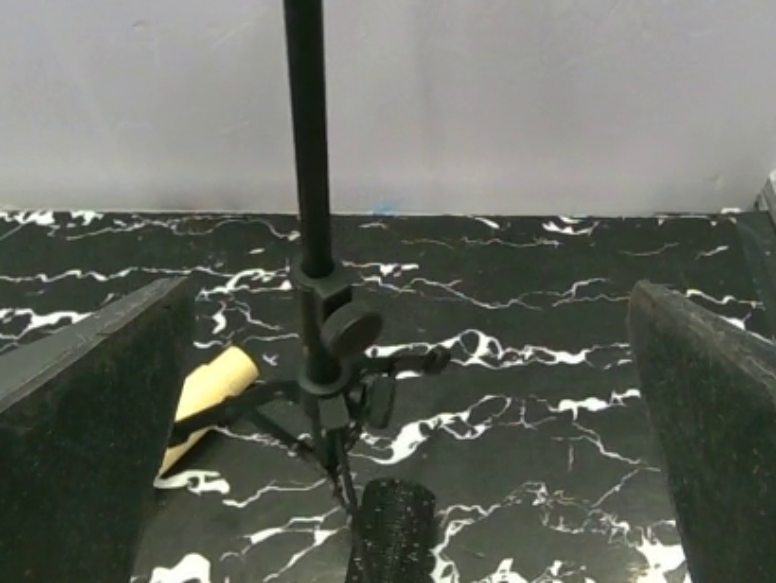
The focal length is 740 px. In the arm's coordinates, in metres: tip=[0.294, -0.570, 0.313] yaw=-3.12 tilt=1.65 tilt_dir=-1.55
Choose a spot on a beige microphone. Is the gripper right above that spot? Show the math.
Beige microphone: pixel (207, 383)
Going straight down, the gripper lands: below the picture
Error right in the picture ≈ -0.129 m
Error up in the picture ≈ 0.140 m
Picture right, in the arm's axes = (cos(yaw), sin(yaw)) = (cos(-3.12), sin(-3.12)) = (-1.000, -0.022)
Picture up, in the arm's axes = (-sin(yaw), cos(yaw)) = (0.022, -1.000)
Move = error right × picture right + error up × picture up = -0.129 × (-1.000, -0.022) + 0.140 × (0.022, -1.000) = (0.132, -0.137) m
New position = tip + move = (0.294, -0.570) + (0.132, -0.137) = (0.426, -0.707) m
Distance to move = √(0.132² + (-0.137)²) = 0.190 m
Lined up (within 0.02 m)? 0.190 ≥ 0.02, so no
